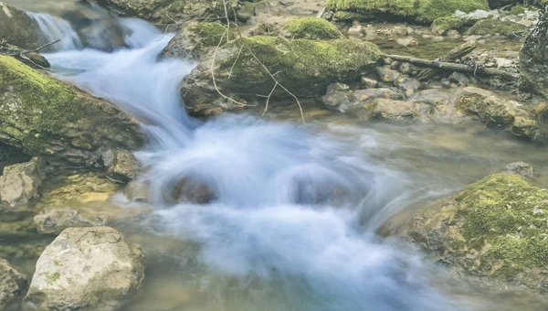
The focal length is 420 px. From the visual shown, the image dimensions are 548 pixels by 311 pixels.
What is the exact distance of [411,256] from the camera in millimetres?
4336

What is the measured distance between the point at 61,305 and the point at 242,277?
1687 millimetres

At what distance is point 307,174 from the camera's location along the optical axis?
6.12 m

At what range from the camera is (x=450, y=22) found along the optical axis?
12.6 m

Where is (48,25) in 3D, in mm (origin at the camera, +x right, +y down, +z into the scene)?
(-5482, -3169, 10320)

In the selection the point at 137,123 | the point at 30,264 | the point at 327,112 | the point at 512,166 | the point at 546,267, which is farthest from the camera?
the point at 327,112

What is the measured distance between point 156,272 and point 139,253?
0.27m

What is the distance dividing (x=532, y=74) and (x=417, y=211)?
2984 millimetres

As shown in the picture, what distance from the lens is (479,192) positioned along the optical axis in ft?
13.9

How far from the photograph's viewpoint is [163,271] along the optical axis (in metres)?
4.36

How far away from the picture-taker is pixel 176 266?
451 cm

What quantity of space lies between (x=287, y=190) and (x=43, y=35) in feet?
25.1

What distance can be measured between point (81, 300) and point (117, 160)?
8.94ft

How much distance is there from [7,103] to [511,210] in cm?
616

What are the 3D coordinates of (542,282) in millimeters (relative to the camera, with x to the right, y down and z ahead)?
(2255, 1060, 3553)

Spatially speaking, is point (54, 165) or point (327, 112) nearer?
point (54, 165)

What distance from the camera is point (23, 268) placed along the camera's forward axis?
426 cm

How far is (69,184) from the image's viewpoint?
5.83 metres

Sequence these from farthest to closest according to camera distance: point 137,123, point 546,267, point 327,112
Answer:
1. point 327,112
2. point 137,123
3. point 546,267

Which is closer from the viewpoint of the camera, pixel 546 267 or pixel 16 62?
pixel 546 267

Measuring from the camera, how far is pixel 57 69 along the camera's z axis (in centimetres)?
884

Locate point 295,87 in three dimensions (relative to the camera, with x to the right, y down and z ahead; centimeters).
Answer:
(41, -129, 805)

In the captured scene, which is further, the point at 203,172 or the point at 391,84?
the point at 391,84
